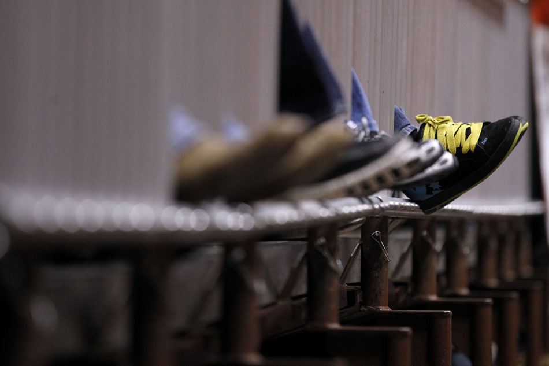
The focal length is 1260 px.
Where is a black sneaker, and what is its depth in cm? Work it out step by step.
Pixel: (371, 167)
Edge pixels: (286, 197), (439, 144)
Size in the image = sqrt((439 - 286)^2 + (197 - 144)^2) = 162 px
True size ≈ 27.7 cm
Distance = focal length * true size / size in the image = 1260 * 27.7 / 162 = 215.4 cm
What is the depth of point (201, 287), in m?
1.903
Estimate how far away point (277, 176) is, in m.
1.779
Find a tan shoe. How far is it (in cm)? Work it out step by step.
Pixel: (234, 160)
Edge pixels: (177, 188), (307, 124)
Size in the image = sqrt((307 - 177)^2 + (188 - 124)^2) = 145 px
True size ≈ 20.1 cm
Distance = focal length * true size / size in the image = 1260 * 20.1 / 145 = 174.7 cm
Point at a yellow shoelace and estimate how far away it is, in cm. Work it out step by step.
Pixel: (451, 132)
Edge pixels: (415, 119), (478, 140)
Size in the image = sqrt((478 - 415)^2 + (140 - 119)^2) = 66 px
True size ≈ 14.9 cm
Distance = focal length * true size / size in the image = 1260 * 14.9 / 66 = 284.5 cm
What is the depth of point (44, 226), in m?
1.498
